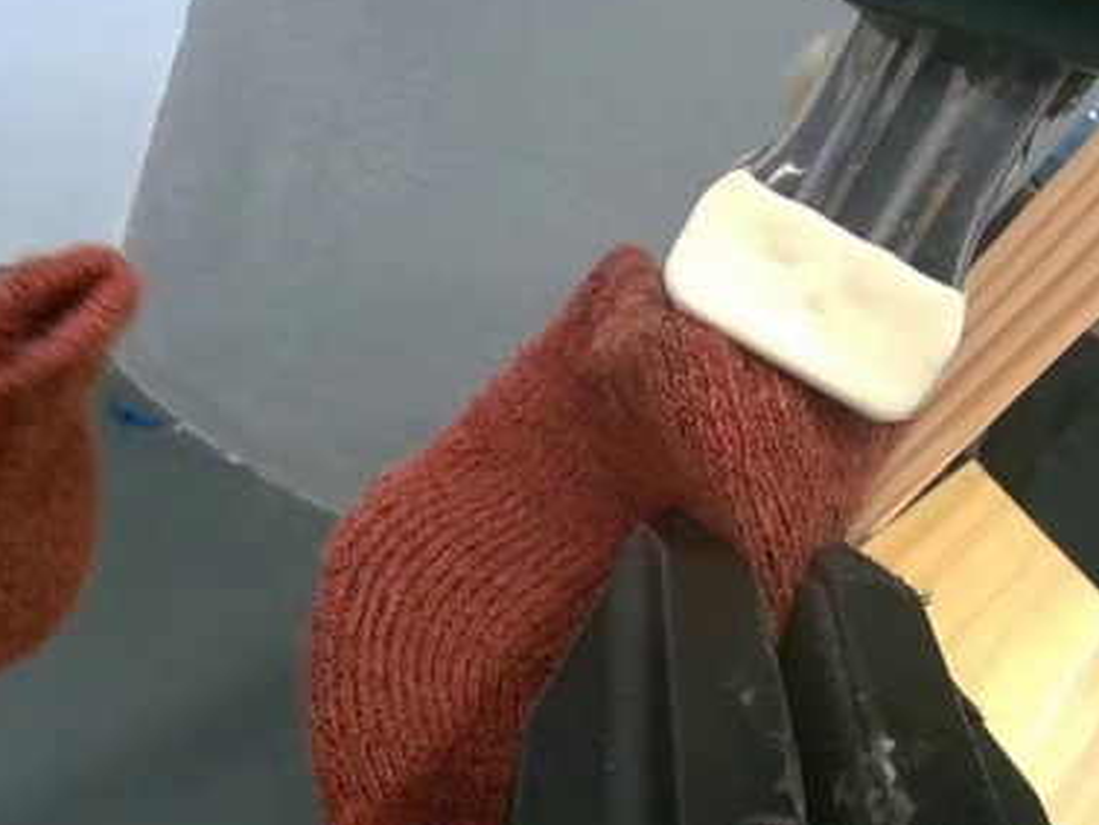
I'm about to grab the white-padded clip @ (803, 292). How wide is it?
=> Around 1 cm across.
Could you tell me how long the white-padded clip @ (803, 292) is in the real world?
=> I'd guess 2 cm.
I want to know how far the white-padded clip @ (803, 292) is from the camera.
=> 9 cm, roughly.
